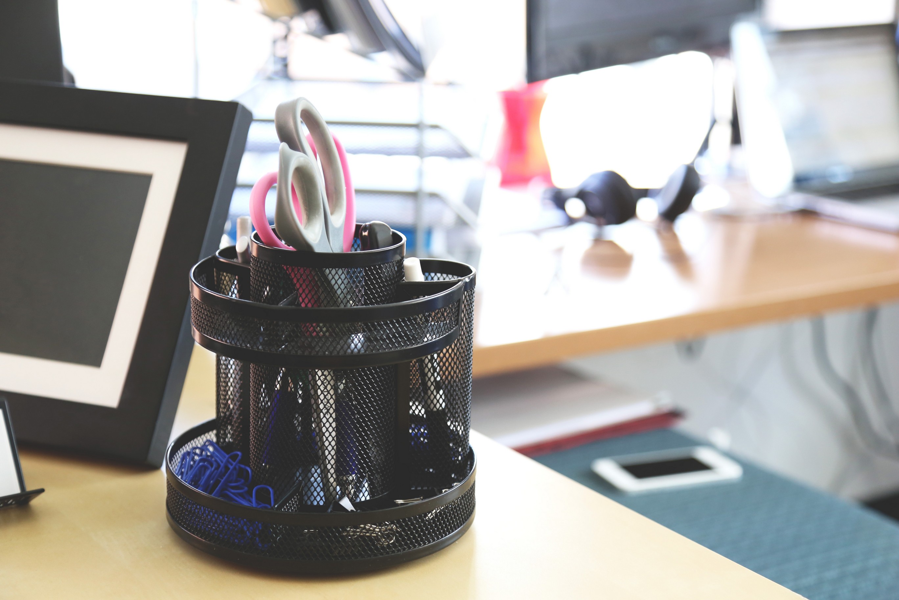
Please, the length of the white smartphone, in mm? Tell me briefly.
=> Estimated 133 millimetres.
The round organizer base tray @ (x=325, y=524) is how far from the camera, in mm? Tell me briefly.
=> About 604 millimetres.
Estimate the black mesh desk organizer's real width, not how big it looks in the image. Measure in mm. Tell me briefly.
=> Maybe 156 millimetres.
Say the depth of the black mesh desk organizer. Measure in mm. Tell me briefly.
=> Looks like 615 millimetres.
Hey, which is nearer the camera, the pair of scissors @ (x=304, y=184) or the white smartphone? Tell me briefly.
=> It's the pair of scissors.
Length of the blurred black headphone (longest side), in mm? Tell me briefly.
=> Best guess, 165 millimetres.
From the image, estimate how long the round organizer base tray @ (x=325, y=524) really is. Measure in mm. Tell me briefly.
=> Somewhere around 144 millimetres.
